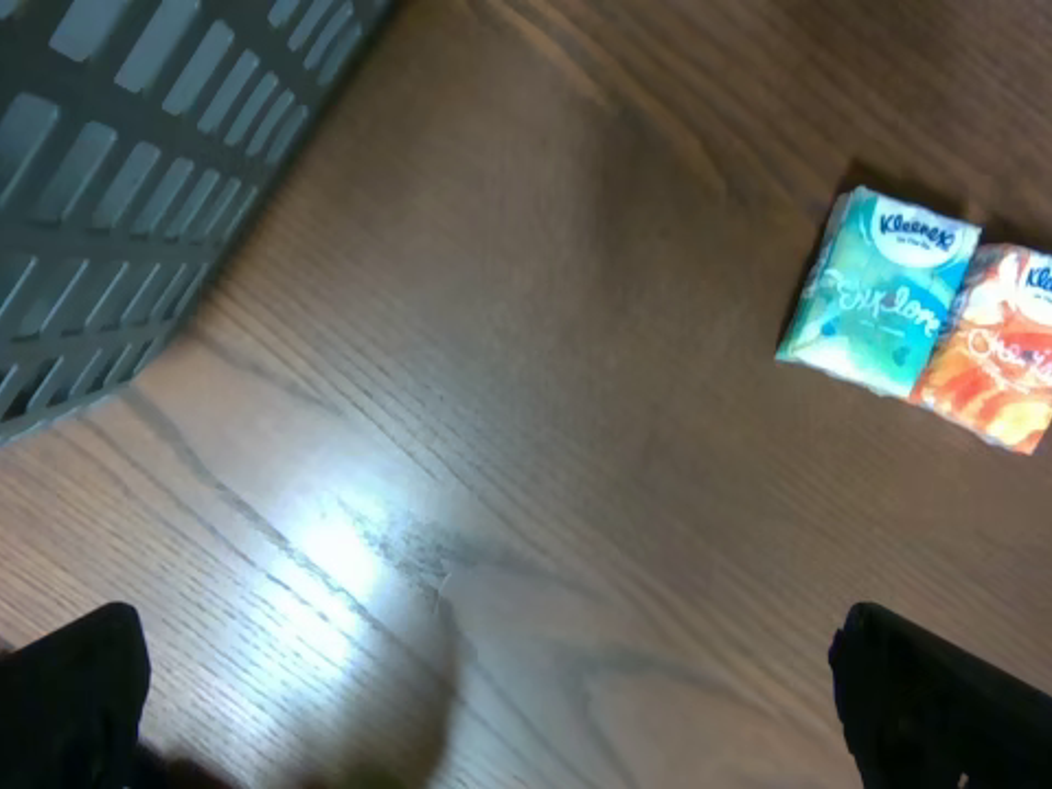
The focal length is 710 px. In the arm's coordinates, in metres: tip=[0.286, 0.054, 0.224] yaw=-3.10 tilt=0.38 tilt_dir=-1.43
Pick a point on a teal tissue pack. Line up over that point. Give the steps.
Teal tissue pack: at (868, 321)
Spot straight below the gripper: (500, 429)
Gap right in the image ≈ 0.148 m
Gap up in the image ≈ 0.050 m
Image right, in the arm's axes = (cos(yaw), sin(yaw)) = (cos(-3.10), sin(-3.10)) = (-0.999, -0.042)
Image up, in the arm's axes = (-sin(yaw), cos(yaw)) = (0.042, -0.999)
Move = gap right × image right + gap up × image up = 0.148 × (-0.999, -0.042) + 0.050 × (0.042, -0.999) = (-0.146, -0.056) m
New position = tip + move = (0.286, 0.054) + (-0.146, -0.056) = (0.140, -0.002) m
Length of the move = √((-0.146)² + (-0.056)²) = 0.156 m
Lined up to begin with (within 0.02 m)? 0.156 ≥ 0.02, so no
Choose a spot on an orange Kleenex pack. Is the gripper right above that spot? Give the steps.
Orange Kleenex pack: at (1035, 310)
Spot straight below the gripper: (500, 429)
Gap right in the image ≈ 0.212 m
Gap up in the image ≈ 0.055 m
Image right, in the arm's axes = (cos(yaw), sin(yaw)) = (cos(-3.10), sin(-3.10)) = (-0.999, -0.042)
Image up, in the arm's axes = (-sin(yaw), cos(yaw)) = (0.042, -0.999)
Move = gap right × image right + gap up × image up = 0.212 × (-0.999, -0.042) + 0.055 × (0.042, -0.999) = (-0.209, -0.064) m
New position = tip + move = (0.286, 0.054) + (-0.209, -0.064) = (0.077, -0.010) m
Length of the move = √((-0.209)² + (-0.064)²) = 0.219 m
Lined up (within 0.02 m)? 0.219 ≥ 0.02, so no
